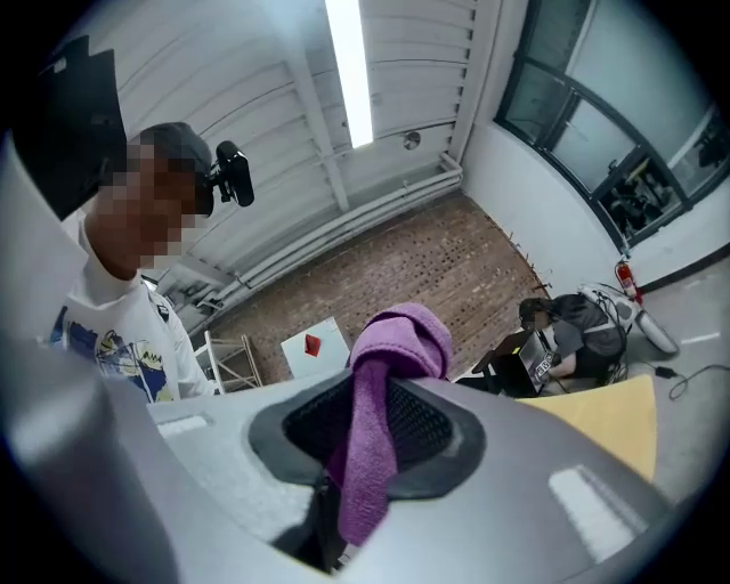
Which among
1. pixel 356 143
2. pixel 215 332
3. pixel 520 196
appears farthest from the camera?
pixel 215 332

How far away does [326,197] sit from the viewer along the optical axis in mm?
1946

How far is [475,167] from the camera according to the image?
1.907m

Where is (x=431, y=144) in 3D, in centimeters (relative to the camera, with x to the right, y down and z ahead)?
(82.0, -194.5, 182.5)

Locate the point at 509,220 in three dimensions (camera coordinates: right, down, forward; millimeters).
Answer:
(1915, -951, 1900)

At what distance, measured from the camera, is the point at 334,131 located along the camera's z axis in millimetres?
1253

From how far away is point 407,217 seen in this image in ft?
7.539

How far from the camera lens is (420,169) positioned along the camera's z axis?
2191 millimetres

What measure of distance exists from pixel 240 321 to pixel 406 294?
2.301 meters

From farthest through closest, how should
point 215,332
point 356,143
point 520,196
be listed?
point 215,332, point 520,196, point 356,143

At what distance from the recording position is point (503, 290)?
6.125ft

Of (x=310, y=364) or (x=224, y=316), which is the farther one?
(x=224, y=316)

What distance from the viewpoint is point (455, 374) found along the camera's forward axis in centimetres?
169.5

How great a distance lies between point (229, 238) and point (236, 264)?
48.2cm

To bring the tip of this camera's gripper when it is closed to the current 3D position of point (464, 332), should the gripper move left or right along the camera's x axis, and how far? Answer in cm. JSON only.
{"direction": "right", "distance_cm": 109.3}

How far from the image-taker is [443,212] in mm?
2268

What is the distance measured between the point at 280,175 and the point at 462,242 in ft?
7.493

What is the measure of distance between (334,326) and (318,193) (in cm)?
154.6

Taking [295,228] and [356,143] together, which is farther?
[295,228]

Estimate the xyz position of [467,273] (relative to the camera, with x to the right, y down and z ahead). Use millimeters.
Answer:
(1210, -205, 1983)

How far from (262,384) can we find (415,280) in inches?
91.45

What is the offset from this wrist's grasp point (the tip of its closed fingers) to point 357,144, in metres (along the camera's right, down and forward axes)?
(-0.095, -1.223, 1.035)

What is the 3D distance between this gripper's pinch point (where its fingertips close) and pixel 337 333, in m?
1.289

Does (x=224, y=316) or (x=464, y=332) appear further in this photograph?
(x=224, y=316)

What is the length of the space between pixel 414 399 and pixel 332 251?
2307 millimetres

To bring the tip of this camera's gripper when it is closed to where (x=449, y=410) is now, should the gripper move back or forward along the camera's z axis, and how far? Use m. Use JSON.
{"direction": "back", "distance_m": 0.044}

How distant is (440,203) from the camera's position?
2321 millimetres
